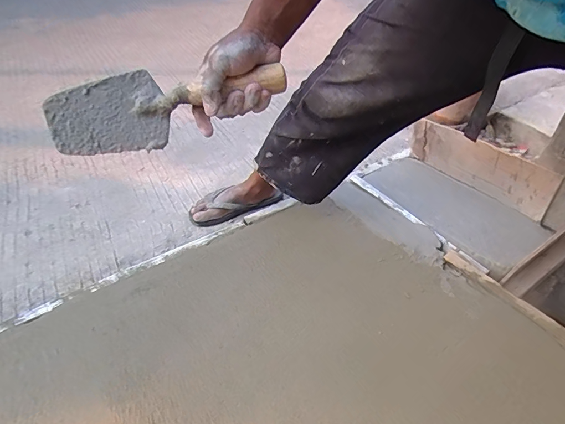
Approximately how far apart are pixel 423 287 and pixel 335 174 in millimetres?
299

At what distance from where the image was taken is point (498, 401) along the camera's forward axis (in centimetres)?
55.5

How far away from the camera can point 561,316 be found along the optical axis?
86.5 centimetres

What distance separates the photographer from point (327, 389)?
58.9 cm

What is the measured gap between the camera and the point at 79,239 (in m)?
0.91

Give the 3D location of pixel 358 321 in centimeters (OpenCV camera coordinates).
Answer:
(14.6, 20.9, 67.6)

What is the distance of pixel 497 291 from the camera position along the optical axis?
0.70 metres

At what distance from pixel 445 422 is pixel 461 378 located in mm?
84

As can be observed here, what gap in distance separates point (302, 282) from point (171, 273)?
0.30m

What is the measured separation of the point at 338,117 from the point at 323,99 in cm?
4.3

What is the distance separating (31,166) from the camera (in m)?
1.14

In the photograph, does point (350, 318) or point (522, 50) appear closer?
point (522, 50)

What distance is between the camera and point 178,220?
95.9cm

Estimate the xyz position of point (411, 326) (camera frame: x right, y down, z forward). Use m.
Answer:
(0.241, 0.214, 0.658)

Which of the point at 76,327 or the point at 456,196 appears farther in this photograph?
the point at 456,196

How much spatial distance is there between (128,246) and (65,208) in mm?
264

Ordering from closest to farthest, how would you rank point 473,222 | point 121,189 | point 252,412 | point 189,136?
point 252,412
point 473,222
point 121,189
point 189,136

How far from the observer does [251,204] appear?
0.95m

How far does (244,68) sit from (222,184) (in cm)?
68.3

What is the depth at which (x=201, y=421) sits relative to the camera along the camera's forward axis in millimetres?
560

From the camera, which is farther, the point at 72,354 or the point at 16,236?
the point at 16,236

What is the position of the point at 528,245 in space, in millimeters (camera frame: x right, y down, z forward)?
(556, 76, 790)

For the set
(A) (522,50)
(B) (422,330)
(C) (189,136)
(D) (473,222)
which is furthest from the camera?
(C) (189,136)
